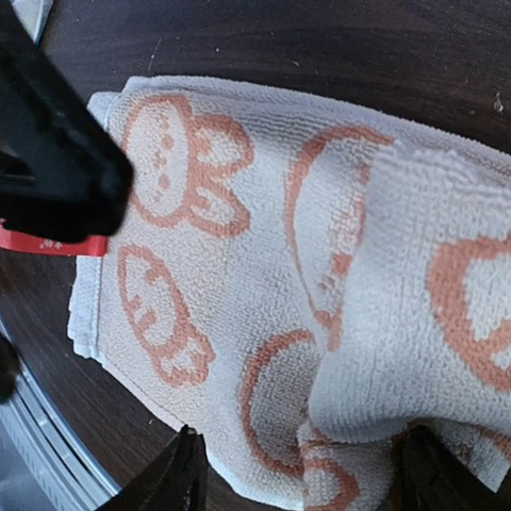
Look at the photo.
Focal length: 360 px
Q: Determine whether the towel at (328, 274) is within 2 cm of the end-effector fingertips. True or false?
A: False.
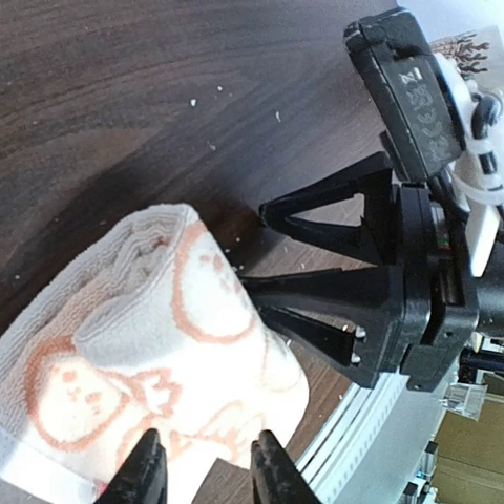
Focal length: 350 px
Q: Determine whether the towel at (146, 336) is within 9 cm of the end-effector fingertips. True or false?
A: True.
